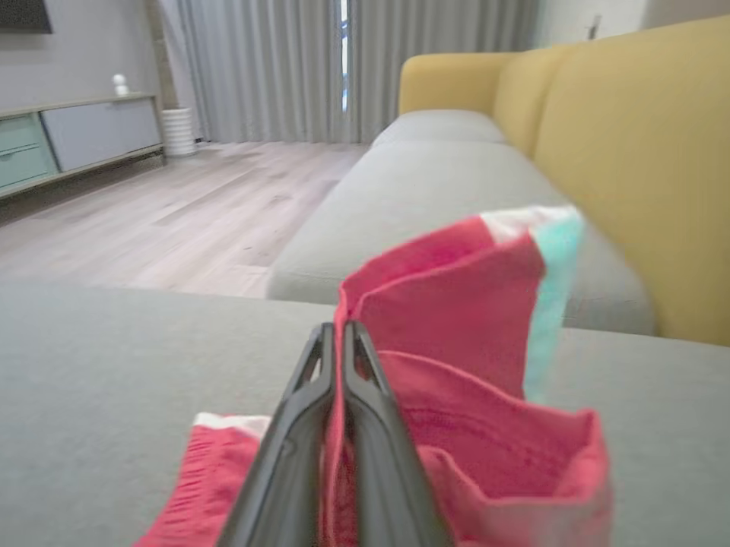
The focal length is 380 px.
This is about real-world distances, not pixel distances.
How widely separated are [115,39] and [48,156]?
4.468 ft

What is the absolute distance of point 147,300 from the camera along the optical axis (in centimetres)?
40.6

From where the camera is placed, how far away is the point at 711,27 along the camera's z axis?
60.7 centimetres

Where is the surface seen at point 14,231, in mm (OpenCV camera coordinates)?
(-1685, -212, 1653)

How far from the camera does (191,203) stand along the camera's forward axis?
6.506 feet

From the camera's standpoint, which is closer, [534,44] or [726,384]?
[726,384]

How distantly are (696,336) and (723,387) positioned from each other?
230 mm

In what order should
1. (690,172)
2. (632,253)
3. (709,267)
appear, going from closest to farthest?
(709,267), (690,172), (632,253)

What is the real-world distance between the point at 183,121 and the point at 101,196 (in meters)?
1.165

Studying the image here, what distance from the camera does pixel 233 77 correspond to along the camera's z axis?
3534mm

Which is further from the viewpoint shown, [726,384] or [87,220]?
[87,220]

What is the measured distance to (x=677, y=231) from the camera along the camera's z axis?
54.8 centimetres

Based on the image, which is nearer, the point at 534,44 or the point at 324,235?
the point at 324,235

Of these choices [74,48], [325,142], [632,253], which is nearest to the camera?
[632,253]

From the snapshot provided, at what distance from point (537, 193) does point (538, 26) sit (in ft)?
9.292

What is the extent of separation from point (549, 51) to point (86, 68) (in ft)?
9.231

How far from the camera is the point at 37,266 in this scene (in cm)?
133.1

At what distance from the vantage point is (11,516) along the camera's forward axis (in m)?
0.179

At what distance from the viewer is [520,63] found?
1866 mm

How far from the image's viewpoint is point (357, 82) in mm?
3405

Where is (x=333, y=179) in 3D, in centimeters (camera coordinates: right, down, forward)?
(-20.1, -58.4, 238.6)

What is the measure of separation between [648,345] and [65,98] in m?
3.182

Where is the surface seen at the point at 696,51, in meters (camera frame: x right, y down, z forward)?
(0.492, -0.331, 0.593)
